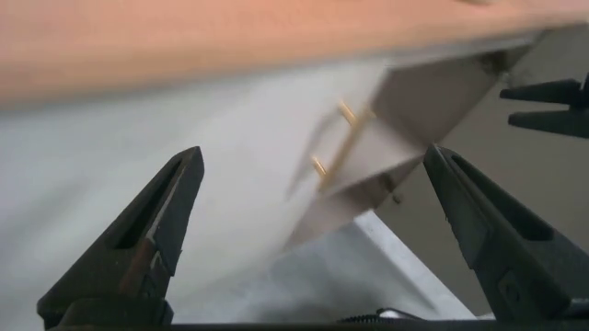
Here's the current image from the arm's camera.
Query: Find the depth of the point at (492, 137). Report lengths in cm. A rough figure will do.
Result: 61 cm
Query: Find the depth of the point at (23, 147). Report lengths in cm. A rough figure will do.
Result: 13 cm
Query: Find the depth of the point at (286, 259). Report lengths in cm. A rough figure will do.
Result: 91 cm
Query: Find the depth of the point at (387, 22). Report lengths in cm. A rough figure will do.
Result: 19 cm
